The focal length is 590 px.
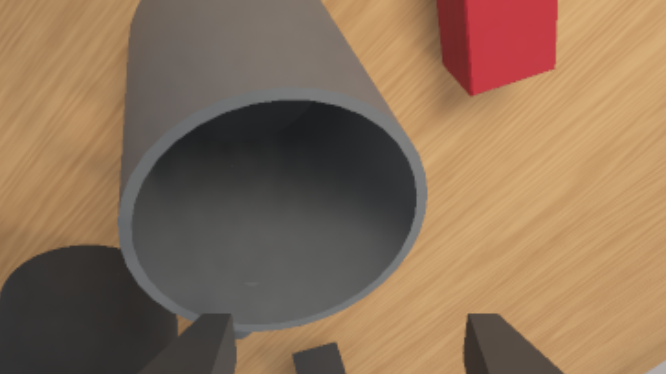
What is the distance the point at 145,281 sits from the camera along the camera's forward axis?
0.150m

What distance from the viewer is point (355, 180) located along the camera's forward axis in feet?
0.655

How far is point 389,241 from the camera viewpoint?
0.172 metres

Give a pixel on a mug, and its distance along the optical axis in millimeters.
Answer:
(257, 173), 233 millimeters

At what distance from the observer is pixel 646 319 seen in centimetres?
42.4

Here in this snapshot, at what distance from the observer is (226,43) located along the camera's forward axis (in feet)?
0.485

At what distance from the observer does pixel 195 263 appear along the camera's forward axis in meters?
0.179

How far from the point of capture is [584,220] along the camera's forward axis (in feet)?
1.120
